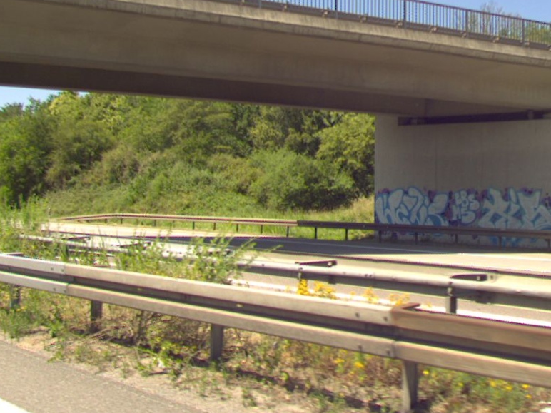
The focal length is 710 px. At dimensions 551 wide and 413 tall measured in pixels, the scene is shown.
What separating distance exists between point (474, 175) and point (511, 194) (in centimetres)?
192

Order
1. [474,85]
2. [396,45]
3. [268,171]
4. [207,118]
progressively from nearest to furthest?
1. [396,45]
2. [474,85]
3. [268,171]
4. [207,118]

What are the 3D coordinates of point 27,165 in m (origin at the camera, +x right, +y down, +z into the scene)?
(-21.09, -3.54, 64.85)

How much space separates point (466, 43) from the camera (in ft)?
73.5

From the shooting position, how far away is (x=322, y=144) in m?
52.1

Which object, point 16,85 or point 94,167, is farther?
point 94,167

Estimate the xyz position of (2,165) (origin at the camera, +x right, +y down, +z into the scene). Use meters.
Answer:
(-23.99, -3.66, 67.26)

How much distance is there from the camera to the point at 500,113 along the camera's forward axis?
95.2 ft

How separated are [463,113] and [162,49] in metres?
14.7

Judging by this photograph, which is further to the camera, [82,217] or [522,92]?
[82,217]

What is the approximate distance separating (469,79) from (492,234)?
18.3 feet

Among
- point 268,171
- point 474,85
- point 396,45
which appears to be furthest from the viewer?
point 268,171

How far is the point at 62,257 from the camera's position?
12.2m

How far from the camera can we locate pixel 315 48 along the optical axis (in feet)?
71.8

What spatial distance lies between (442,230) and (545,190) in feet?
17.5

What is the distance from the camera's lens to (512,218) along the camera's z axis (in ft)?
92.8

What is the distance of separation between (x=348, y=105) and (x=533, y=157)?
8.23 metres

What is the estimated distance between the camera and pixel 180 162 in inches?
2089

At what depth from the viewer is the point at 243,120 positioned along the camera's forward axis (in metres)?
63.3

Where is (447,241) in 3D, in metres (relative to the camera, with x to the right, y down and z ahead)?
(7.60, 1.51, 30.81)

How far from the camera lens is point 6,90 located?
88.7 ft

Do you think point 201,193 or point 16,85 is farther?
point 201,193

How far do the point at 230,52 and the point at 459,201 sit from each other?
13.2 m
